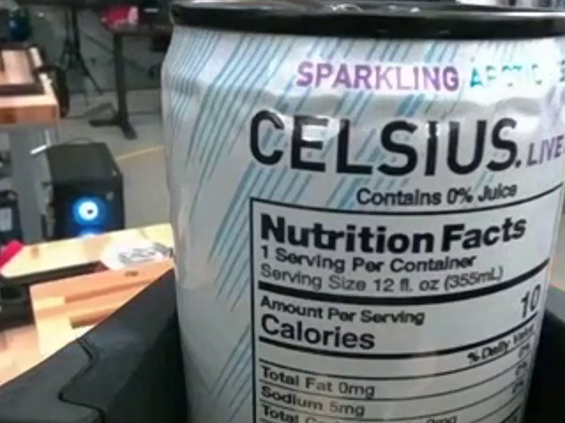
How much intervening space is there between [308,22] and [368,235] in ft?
0.081

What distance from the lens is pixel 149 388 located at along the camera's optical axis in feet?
0.245

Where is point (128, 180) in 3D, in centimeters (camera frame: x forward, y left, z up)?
(343.2, 90.9, 18.5)

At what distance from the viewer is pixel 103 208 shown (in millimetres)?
2076

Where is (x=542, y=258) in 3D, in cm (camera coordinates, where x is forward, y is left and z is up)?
(7.5, -3.5, -0.6)

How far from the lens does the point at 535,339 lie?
0.265ft

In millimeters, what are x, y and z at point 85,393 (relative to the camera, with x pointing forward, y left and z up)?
(63, 21, -20)

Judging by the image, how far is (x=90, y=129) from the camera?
431.9 cm

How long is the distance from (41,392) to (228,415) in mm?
26

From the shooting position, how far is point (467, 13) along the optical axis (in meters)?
0.061

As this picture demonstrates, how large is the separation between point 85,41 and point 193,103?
4.780 metres

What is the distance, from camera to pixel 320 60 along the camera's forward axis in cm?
6.2

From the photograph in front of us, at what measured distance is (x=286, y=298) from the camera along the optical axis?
2.77 inches

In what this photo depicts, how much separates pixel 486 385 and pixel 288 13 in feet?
0.178

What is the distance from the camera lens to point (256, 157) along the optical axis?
66mm

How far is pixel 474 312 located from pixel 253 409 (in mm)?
32

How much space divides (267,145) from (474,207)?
2.5 cm

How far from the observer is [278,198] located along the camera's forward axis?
67 mm
